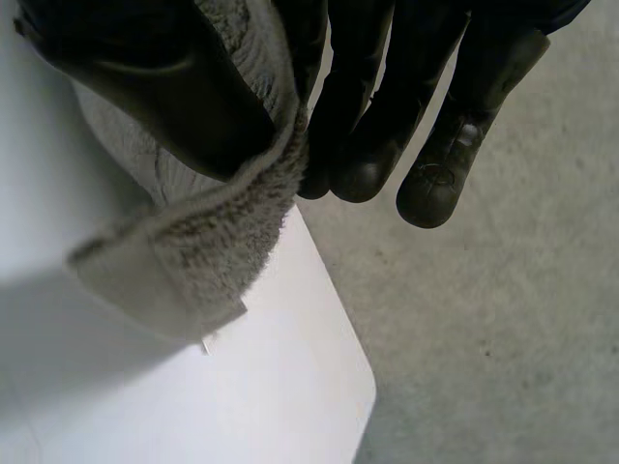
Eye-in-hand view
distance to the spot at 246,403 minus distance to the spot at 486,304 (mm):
-240
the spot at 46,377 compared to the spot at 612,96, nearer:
spot at 46,377
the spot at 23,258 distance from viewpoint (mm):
280
